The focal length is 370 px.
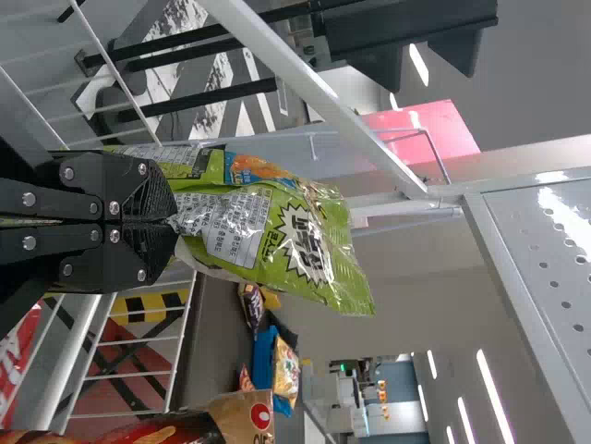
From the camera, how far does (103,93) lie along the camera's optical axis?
182.7cm

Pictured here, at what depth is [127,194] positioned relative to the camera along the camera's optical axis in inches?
5.31

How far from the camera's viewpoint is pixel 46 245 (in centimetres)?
9.8

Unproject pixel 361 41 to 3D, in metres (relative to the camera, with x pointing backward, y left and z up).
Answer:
(-1.576, -0.269, 0.779)

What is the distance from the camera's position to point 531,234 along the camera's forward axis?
0.916 feet

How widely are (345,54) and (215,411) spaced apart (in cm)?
165.0

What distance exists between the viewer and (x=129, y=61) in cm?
196.9

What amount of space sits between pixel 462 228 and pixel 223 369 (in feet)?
3.427

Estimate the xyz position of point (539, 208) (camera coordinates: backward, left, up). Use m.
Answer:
(-0.294, -0.195, 0.009)

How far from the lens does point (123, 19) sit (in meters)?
2.093

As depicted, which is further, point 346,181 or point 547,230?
point 346,181

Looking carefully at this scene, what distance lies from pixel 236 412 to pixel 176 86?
288.0 cm

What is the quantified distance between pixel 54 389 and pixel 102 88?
6.287 feet

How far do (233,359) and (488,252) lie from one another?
3.142 feet

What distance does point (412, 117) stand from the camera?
212.7 centimetres

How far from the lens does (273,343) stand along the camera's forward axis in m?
1.257

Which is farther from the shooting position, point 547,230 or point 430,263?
point 430,263

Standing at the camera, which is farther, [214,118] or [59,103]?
[214,118]

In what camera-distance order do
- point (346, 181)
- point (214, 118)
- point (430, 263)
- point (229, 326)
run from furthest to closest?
point (214, 118) → point (346, 181) → point (430, 263) → point (229, 326)

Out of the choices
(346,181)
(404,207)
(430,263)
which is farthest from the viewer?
(346,181)

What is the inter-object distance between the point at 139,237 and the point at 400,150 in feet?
5.928

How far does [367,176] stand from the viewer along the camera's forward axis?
1.837 metres

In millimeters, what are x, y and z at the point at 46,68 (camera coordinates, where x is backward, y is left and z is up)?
(-1498, 1051, 628)
